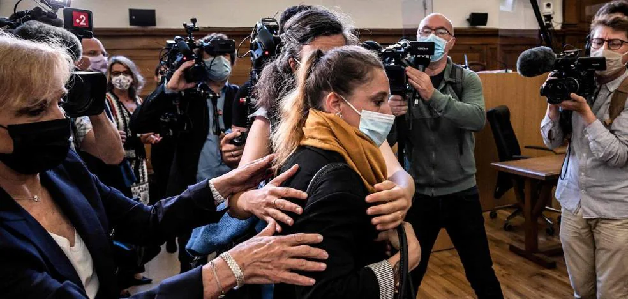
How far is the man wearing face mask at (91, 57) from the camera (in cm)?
267.0
